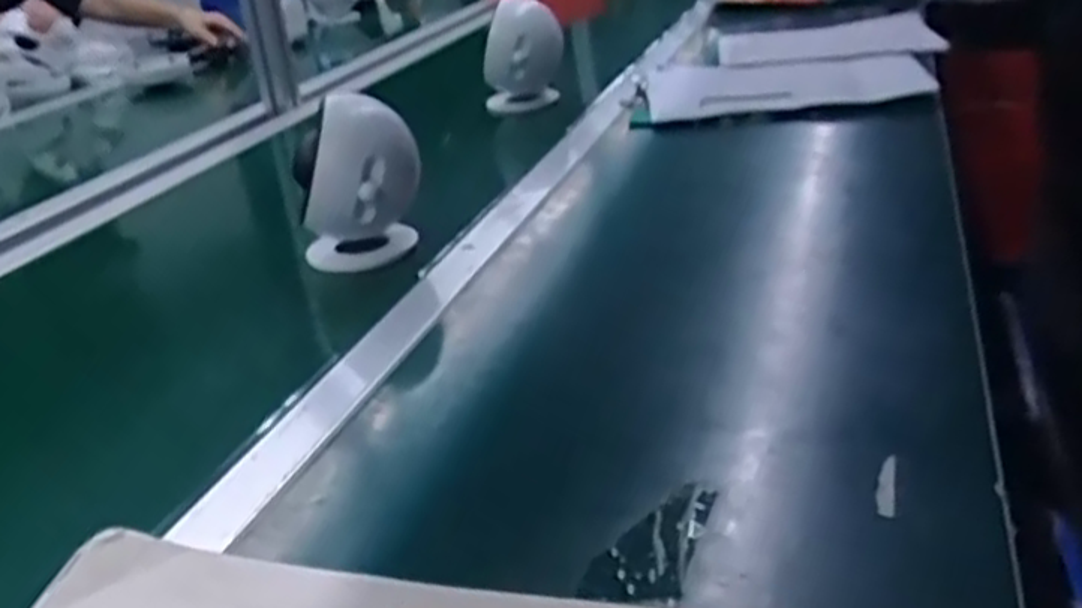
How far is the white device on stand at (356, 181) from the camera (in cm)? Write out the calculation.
Endpoints: (353, 92), (353, 273)
True span ~ 14.3 cm
Apparent span = 273 - 92 = 181 px
Focal length ~ 980 px
Depth = focal length * true span / apparent span = 980 * 14.3 / 181 = 77.4 cm
